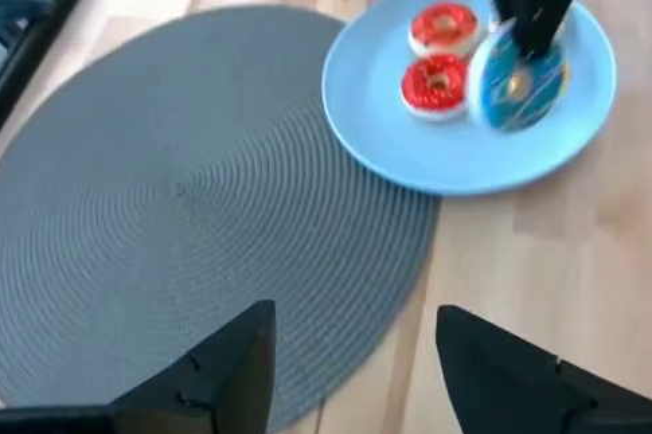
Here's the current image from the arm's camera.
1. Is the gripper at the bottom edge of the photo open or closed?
The gripper is open.
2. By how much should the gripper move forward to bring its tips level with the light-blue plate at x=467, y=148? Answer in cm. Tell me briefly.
Around 19.0 cm forward.
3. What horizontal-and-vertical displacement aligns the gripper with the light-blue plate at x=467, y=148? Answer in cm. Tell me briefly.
8.3 cm to the right and 2.0 cm up, roughly.
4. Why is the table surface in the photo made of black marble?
The table surface is not black marble; it appears to be light-coloured wood.
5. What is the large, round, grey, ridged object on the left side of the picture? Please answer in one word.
Placemat
